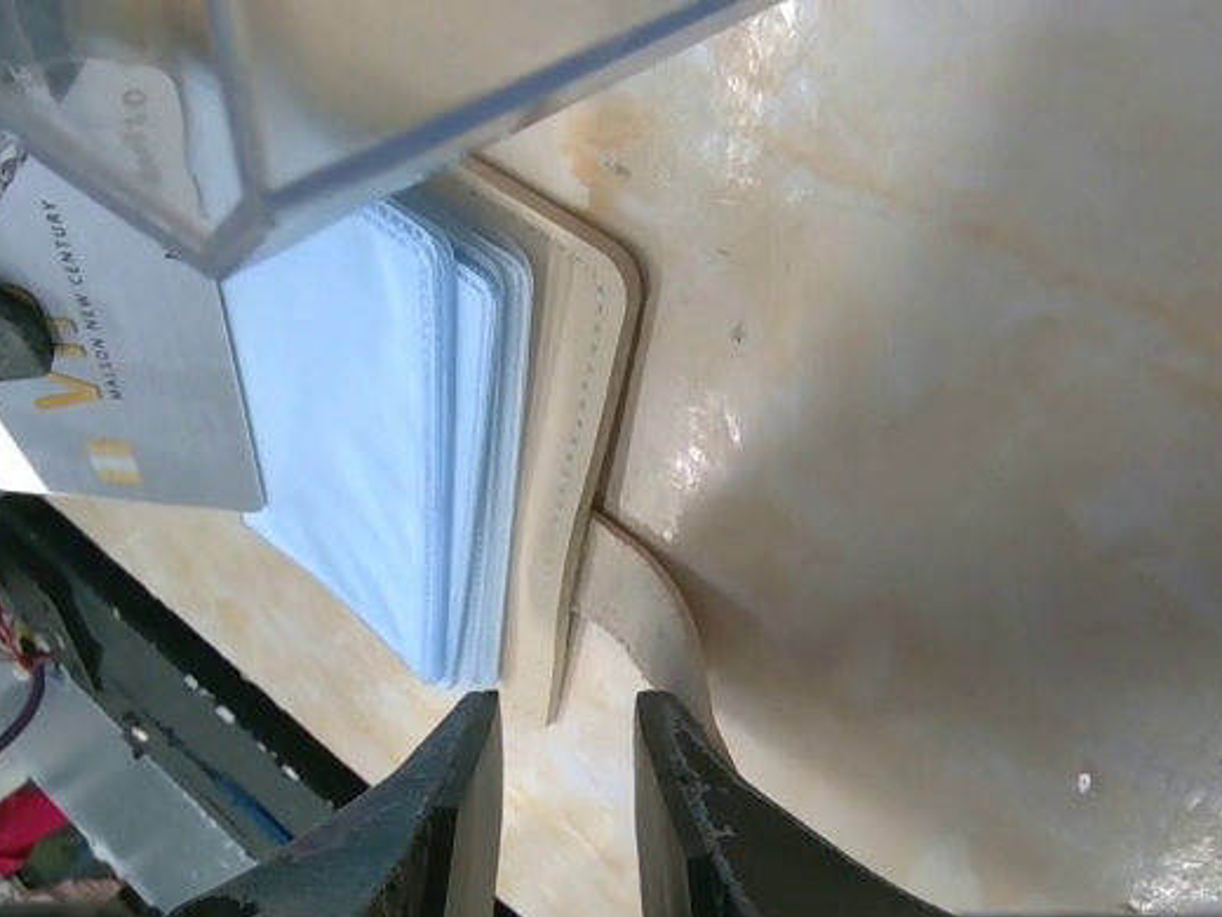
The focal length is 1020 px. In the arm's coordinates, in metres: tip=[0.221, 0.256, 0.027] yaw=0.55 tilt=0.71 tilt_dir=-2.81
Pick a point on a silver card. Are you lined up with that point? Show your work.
Silver card: at (104, 353)
Spot straight below the gripper: (629, 656)
Offset right in the picture ~ -0.095 m
Offset up in the picture ~ 0.027 m
Picture right, in the arm's axes = (cos(yaw), sin(yaw)) = (cos(0.55), sin(0.55)) = (0.853, 0.523)
Picture up, in the arm's axes = (-sin(yaw), cos(yaw)) = (-0.523, 0.853)
Move = offset right * picture right + offset up * picture up = -0.095 * (0.853, 0.523) + 0.027 * (-0.523, 0.853) = (-0.095, -0.027) m
Target = tip + move = (0.221, 0.256) + (-0.095, -0.027) = (0.126, 0.229) m
Distance to move = sqrt((-0.095)**2 + (-0.027)**2) = 0.099 m
Lined up (within 0.02 m)? 0.099 >= 0.02, so no
